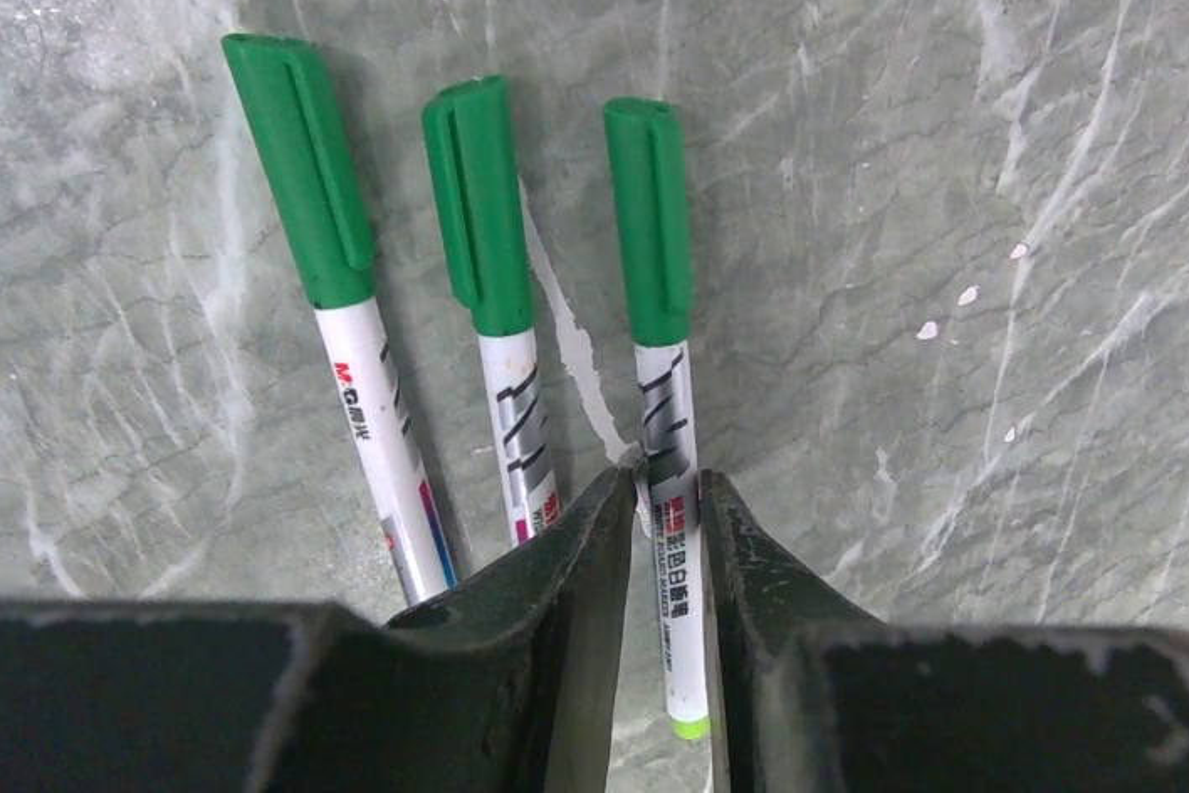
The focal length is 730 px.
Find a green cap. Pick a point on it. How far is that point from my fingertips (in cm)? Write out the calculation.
Where the fingertips would meet: pixel (666, 480), depth ≈ 14.9 cm
Green cap: pixel (276, 66), depth ≈ 10.5 cm
Forward = object depth − fingertip depth = 10.5 − 14.9 = -4.4 cm
Right of the fingertips ≈ -5.5 cm
Down from the fingertips ≈ -6.5 cm
Distance = √(forward² + right² + down²) = √((-4.4)² + (-5.5)² + (-6.5)²) = 9.6 cm
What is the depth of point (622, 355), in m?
0.14
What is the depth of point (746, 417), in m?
0.15
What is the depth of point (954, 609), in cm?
18.3
